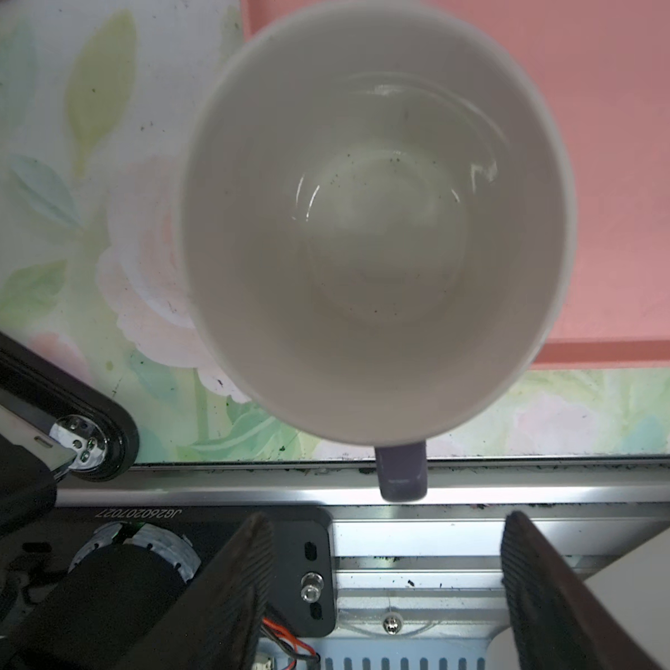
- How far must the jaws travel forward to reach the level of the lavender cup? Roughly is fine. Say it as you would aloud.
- Ninety-six millimetres
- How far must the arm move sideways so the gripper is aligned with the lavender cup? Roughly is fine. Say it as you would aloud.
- Left: three millimetres
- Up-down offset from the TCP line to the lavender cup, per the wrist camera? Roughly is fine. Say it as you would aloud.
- Up: forty-nine millimetres
